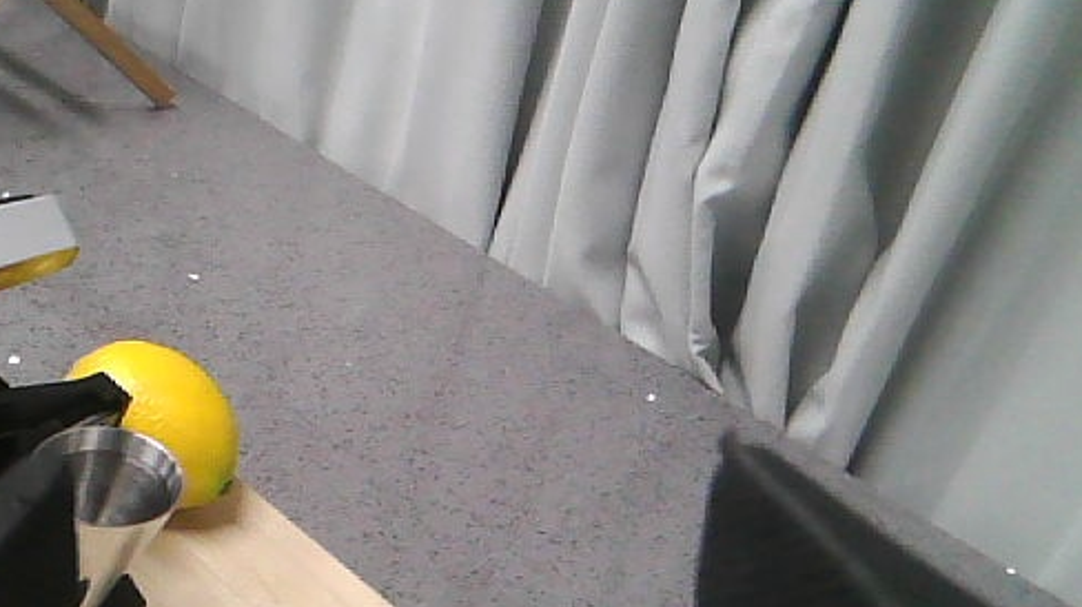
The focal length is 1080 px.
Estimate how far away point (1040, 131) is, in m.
0.565
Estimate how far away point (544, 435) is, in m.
0.631
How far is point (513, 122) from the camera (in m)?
0.794
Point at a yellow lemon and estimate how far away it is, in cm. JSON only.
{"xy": [180, 408], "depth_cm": 46.3}
